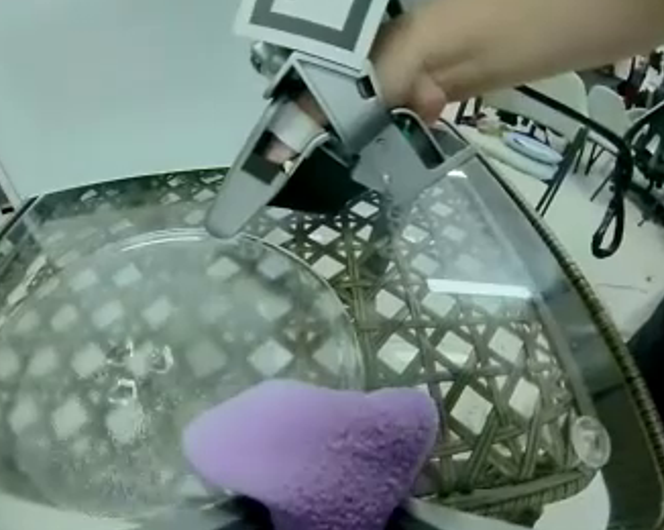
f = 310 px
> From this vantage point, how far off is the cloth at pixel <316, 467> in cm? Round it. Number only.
6
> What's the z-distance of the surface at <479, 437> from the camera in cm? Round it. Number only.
14
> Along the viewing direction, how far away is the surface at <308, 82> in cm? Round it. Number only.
15
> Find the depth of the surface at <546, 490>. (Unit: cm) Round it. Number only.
12
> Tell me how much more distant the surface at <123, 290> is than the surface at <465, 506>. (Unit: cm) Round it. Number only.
10
